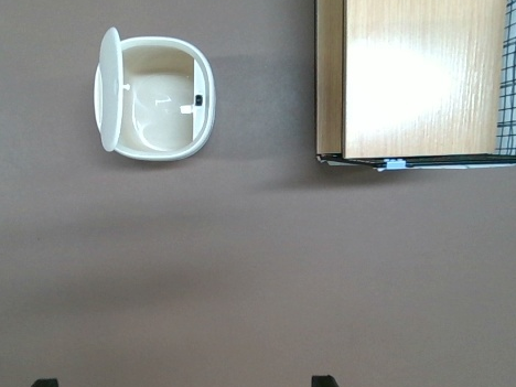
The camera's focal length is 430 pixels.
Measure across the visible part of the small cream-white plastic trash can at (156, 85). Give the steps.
Actual size ≈ 13.3 cm
Edge pixels: (143, 160), (165, 37)
Size in pixels = √((165 - 143)² + (160 - 37)²) = 125 px
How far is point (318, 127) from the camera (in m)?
0.578
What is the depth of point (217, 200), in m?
0.616
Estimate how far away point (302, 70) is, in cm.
57.8
